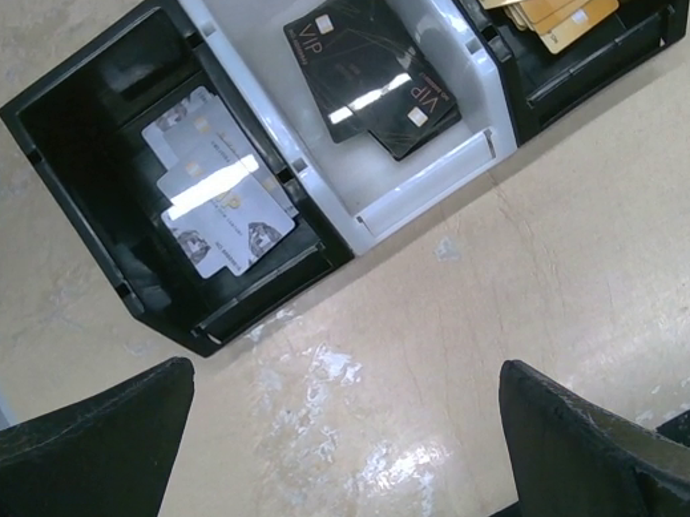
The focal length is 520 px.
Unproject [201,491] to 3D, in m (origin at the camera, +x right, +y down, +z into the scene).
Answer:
(-0.105, 0.170, 0.375)

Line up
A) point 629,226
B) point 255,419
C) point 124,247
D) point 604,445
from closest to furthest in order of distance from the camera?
1. point 604,445
2. point 124,247
3. point 629,226
4. point 255,419

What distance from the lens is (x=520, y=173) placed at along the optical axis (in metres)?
0.348

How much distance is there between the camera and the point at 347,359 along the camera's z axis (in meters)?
0.362

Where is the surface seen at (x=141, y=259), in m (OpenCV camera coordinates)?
(-0.125, 0.001, 0.326)

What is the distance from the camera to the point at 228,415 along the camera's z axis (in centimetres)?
37.2

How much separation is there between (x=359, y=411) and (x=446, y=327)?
0.085m

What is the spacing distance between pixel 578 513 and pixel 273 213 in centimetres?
29.0

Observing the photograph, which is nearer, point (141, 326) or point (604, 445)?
point (604, 445)

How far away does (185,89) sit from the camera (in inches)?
14.29

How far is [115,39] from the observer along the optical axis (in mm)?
296

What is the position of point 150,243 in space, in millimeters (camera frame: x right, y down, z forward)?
(-128, -9, 350)

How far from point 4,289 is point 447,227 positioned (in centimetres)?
32.5

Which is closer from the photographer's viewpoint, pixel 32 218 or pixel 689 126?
pixel 689 126

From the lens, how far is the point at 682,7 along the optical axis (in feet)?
0.957

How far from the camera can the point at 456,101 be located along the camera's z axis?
0.338 metres

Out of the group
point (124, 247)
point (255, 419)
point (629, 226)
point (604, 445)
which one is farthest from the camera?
point (255, 419)

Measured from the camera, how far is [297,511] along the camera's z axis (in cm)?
36.7

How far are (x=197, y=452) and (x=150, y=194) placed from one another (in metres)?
0.187

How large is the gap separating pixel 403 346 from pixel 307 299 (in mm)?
74

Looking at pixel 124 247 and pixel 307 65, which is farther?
pixel 307 65

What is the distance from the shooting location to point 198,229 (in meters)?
0.358

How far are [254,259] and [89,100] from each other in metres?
0.138
